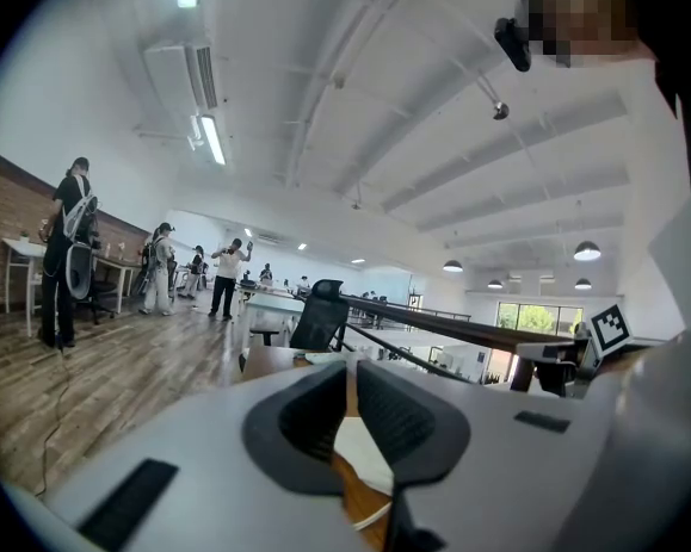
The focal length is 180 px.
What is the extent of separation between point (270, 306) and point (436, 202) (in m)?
4.168

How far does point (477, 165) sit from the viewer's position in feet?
7.574

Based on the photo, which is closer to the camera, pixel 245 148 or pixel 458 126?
pixel 458 126

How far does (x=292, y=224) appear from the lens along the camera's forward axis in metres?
3.990

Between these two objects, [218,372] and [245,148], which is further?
[245,148]

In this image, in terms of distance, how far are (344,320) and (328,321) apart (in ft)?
0.461

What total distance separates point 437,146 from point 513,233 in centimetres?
333.6

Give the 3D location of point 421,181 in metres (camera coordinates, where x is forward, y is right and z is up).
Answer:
(3.375, 1.620, 2.013)

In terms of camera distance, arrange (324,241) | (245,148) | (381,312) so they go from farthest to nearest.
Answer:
(324,241) > (245,148) > (381,312)

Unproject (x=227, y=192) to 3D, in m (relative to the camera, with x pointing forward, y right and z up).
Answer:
(3.382, -2.646, 1.865)

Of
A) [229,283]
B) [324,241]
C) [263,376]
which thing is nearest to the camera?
[263,376]

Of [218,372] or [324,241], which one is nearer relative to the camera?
[218,372]

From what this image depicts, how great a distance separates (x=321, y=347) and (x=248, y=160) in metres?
3.876

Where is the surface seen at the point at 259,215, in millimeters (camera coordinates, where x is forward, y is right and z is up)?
(3704, -1936, 1369)

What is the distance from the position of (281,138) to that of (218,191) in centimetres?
193.7

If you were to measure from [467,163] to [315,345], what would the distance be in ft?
11.924

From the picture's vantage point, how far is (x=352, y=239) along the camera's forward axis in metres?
4.554

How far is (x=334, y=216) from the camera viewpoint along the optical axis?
170.62 inches

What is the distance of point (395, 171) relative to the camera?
3.195 m

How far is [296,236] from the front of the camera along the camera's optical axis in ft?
13.262

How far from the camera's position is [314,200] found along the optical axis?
4.115m

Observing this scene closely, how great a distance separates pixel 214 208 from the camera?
130.42 inches

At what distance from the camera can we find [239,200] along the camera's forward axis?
3.502 m
